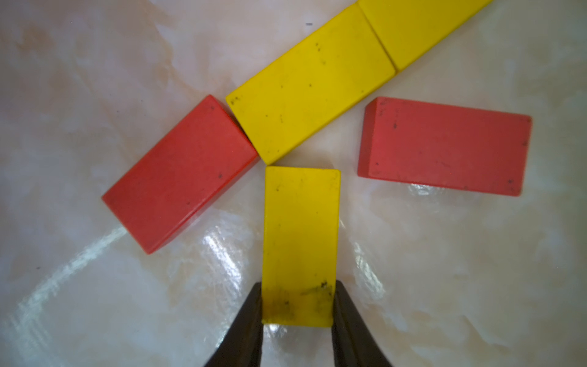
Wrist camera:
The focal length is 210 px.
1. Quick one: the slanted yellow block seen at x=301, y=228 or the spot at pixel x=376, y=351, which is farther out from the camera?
slanted yellow block seen at x=301, y=228
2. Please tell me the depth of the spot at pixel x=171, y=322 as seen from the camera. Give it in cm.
10
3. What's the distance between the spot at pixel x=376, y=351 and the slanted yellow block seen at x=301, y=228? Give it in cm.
4
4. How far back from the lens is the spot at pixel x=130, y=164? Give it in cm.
10
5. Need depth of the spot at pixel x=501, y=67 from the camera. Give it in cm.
9
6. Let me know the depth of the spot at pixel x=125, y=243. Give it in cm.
10
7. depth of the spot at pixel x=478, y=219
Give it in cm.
10
